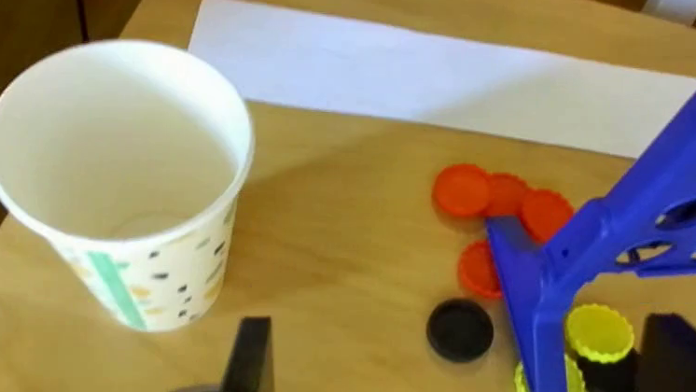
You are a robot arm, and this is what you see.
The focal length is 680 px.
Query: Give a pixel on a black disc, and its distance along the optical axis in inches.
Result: (460, 331), 12.5 inches
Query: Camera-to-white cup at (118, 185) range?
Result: 11.6 inches
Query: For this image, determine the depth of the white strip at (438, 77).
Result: 16.2 inches
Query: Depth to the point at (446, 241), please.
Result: 13.8 inches
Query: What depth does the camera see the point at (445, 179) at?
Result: 14.3 inches
